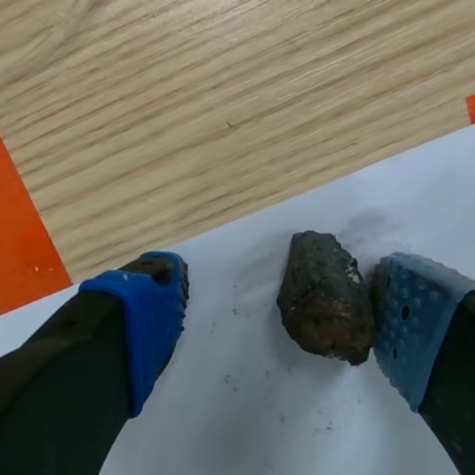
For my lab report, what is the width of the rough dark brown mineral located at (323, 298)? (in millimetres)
20 millimetres
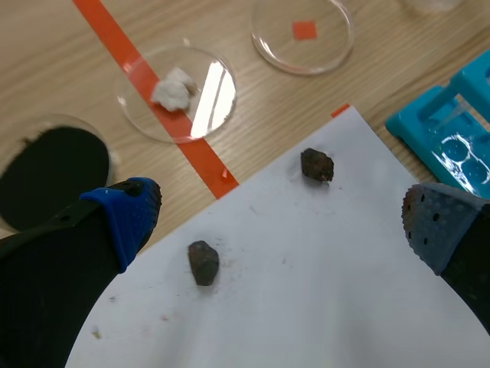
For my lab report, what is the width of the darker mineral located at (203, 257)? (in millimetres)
18 millimetres
